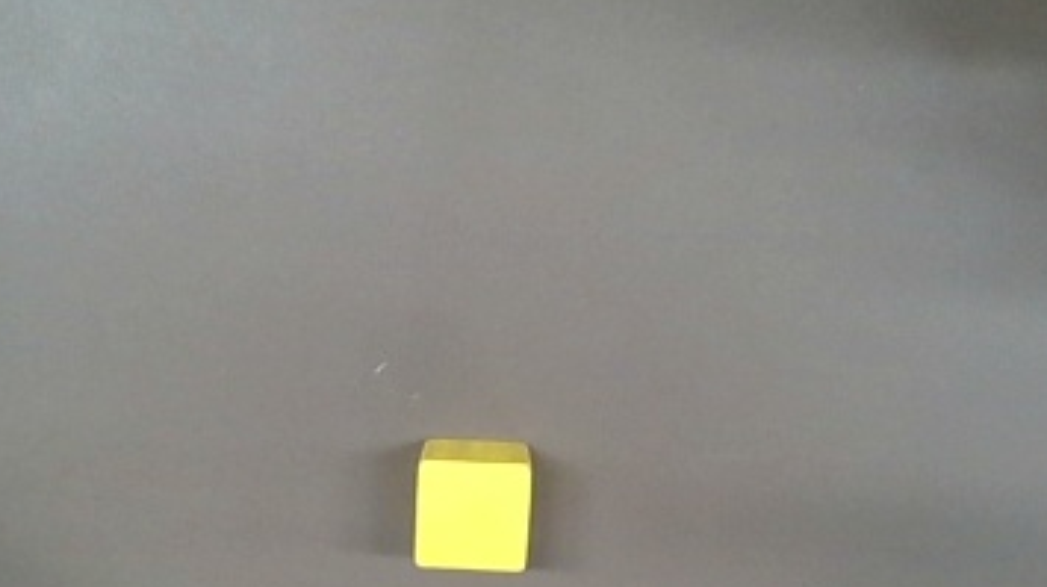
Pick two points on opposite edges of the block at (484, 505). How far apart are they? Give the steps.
Actual span ≈ 4.8 cm
Opposite edges: (417, 505), (529, 505)
Apparent span = 529 - 417 = 112 px
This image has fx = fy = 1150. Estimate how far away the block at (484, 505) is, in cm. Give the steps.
Distance from the camera = focal length · actual span / apparent span = 1150 · 4.8 / 112 = 49.3 cm
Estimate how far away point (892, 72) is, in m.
0.50
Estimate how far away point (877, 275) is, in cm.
51.3
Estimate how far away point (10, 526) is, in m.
0.56
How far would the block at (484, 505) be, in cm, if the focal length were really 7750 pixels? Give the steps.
Distance from the camera = focal length · actual span / apparent span = 7750 · 4.8 / 112 = 332.1 cm
